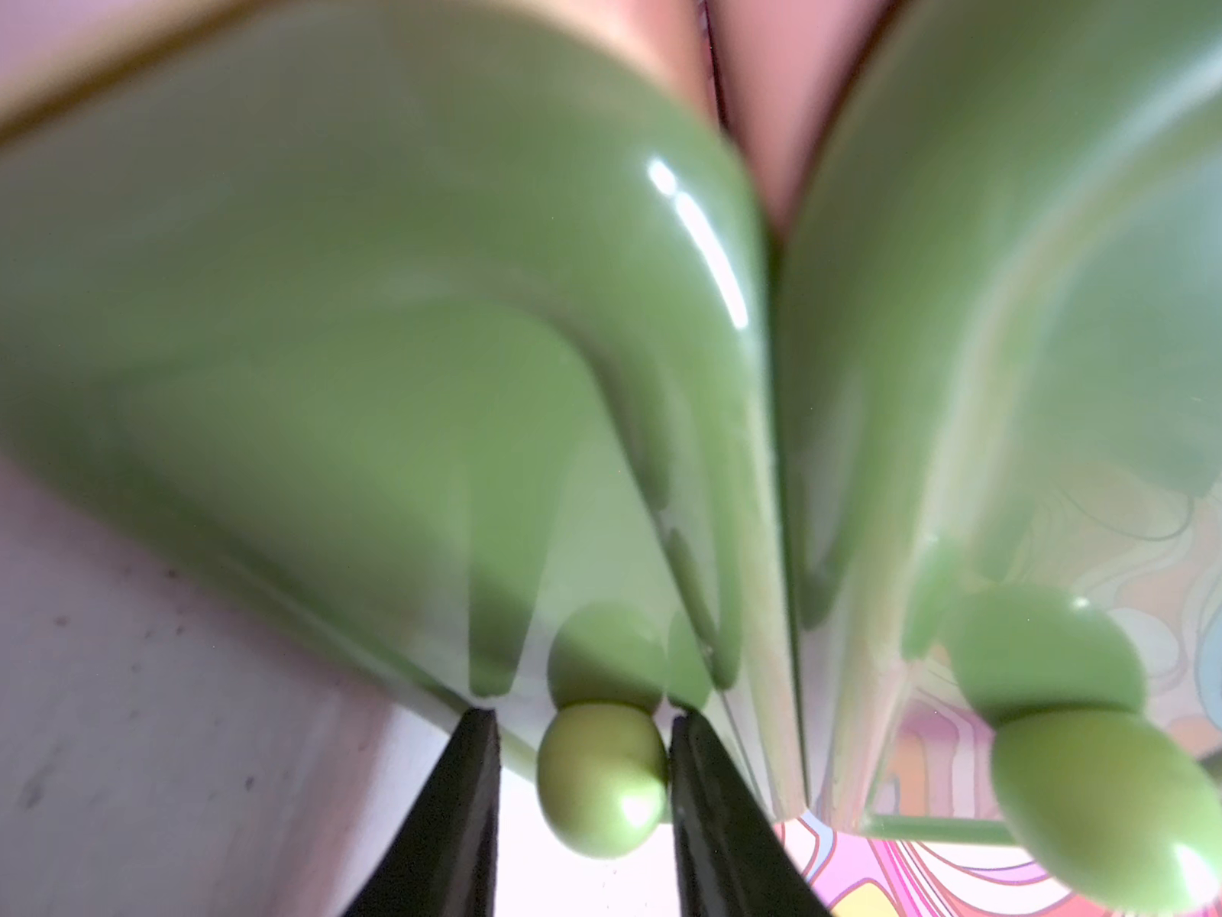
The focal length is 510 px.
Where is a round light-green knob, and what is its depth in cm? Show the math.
Pixel: (604, 756)
Opposite edges: (536, 780), (666, 780)
Apparent size = 666 − 536 = 130 px
Actual size ≈ 2.3 cm
Depth = focal length × actual size / apparent size = 510 × 2.3 / 130 = 9.0 cm
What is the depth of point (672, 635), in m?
0.076
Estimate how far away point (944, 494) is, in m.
0.050
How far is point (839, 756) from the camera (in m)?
0.099
